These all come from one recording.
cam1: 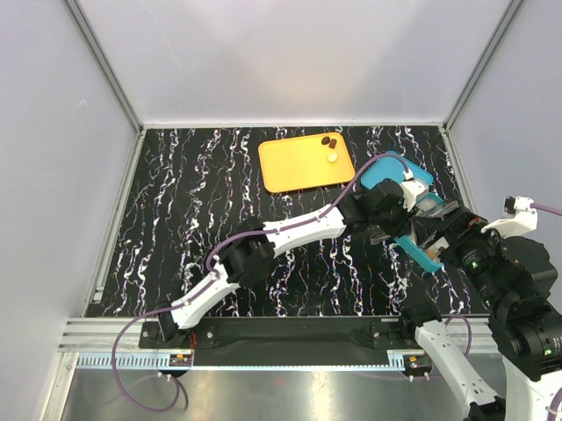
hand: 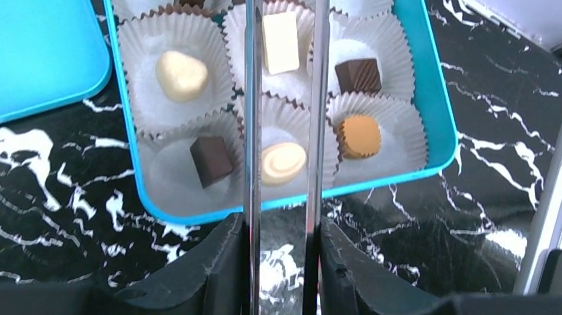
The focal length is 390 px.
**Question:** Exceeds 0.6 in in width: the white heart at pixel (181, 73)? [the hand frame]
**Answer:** Yes

